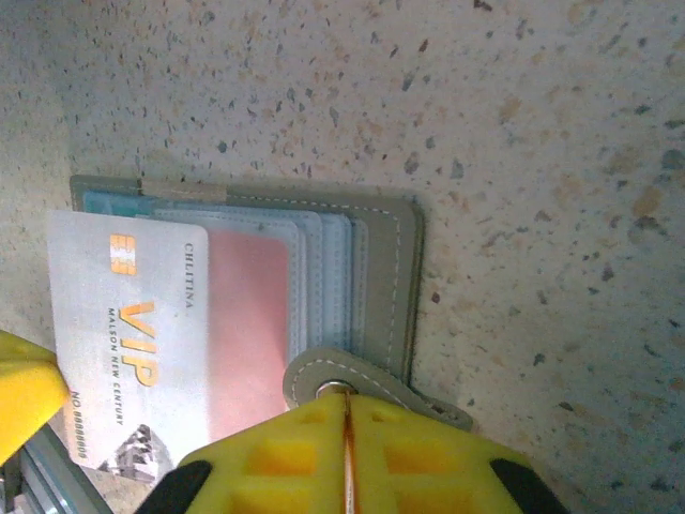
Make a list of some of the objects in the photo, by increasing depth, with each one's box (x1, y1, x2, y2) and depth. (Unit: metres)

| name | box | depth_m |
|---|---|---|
| pink card | [209, 230, 288, 440] | 0.103 |
| white VIP card | [48, 211, 211, 482] | 0.117 |

